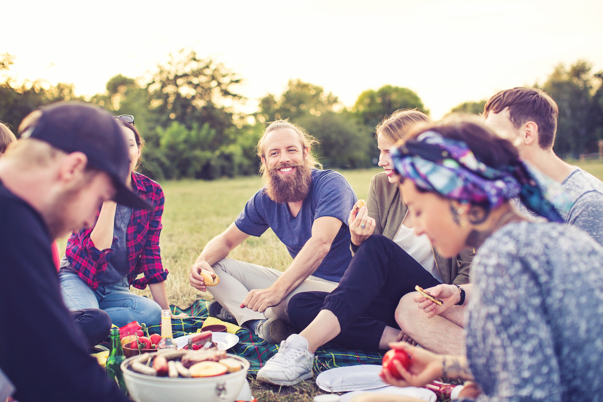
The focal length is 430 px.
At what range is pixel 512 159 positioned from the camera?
1.44 metres

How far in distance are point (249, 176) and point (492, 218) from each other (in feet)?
124

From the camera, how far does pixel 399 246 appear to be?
327cm

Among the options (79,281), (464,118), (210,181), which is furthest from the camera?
(210,181)

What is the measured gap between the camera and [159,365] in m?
1.71

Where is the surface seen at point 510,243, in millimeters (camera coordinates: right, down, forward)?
(611, 126, 1260)

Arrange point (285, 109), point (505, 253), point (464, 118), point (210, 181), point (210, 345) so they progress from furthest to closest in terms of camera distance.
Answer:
1. point (285, 109)
2. point (210, 181)
3. point (210, 345)
4. point (464, 118)
5. point (505, 253)

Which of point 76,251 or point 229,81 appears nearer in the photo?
point 76,251

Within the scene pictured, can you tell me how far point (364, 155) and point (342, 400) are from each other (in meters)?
59.8

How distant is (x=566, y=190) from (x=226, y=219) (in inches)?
369

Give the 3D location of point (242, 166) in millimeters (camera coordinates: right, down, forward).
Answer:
(-5174, -3087, 38062)

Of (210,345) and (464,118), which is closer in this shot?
(464,118)

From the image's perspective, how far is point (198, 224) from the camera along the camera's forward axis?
10.3 m

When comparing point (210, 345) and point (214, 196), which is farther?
point (214, 196)

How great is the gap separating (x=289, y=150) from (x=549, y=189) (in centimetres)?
275

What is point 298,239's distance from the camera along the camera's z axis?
387 cm

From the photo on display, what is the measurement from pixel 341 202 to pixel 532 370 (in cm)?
240

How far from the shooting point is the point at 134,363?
1.76m

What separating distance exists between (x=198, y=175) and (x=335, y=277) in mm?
31631

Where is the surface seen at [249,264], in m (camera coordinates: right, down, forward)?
(-0.51, 0.62, 4.21)

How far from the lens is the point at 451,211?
142cm

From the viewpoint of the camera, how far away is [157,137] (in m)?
33.0

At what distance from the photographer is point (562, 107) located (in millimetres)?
63250
